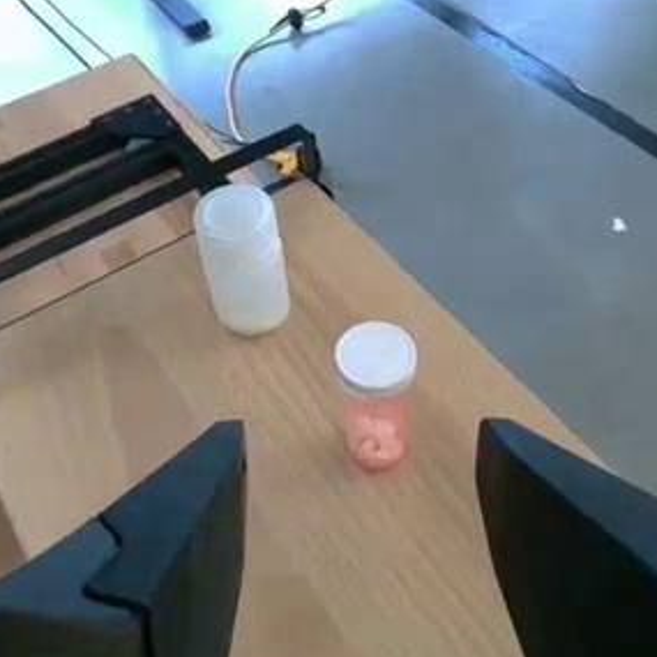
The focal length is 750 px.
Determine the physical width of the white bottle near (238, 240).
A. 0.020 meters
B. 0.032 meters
B. 0.032 meters
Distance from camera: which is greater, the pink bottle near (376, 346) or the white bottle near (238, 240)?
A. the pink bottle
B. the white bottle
B. the white bottle
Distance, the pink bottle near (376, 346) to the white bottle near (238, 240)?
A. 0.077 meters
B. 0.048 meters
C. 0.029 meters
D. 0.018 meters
A. 0.077 meters
